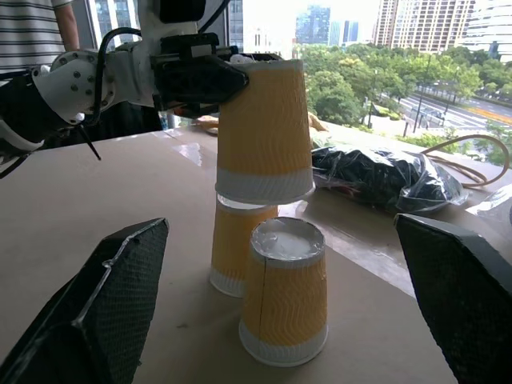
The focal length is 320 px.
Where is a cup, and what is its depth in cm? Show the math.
Pixel: (283, 328)
Opposite edges: (283, 218), (283, 366)
Size in the image = 366 - 218 = 148 px
Real size ≈ 10.1 cm
Distance from the camera = focal length · real size / size in the image = 320 · 10.1 / 148 = 21.8 cm
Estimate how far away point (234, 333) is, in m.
0.24
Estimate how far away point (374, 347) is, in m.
0.23
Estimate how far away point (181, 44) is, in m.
0.24
